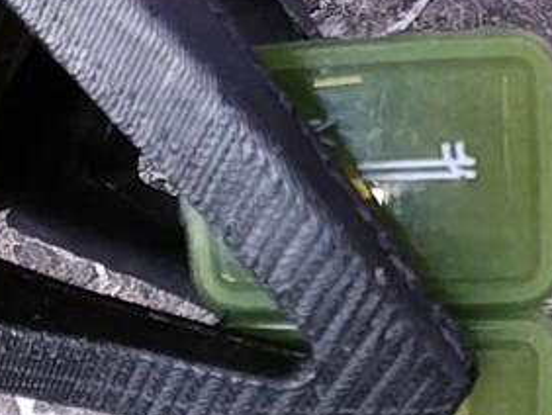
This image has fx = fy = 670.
Measured from the camera, the surface at (28, 214) is five inches away.
Going straight from the surface at (28, 214) to the surface at (529, 165) covers three inches.
The surface at (24, 284) is at a depth of three inches.
The surface at (551, 6) and the surface at (423, 81) sit about seven inches from each other.
The distance from the camera to the surface at (551, 6) is eight inches.
Measured point to point, the surface at (24, 284) and the surface at (433, 269) are two inches apart.
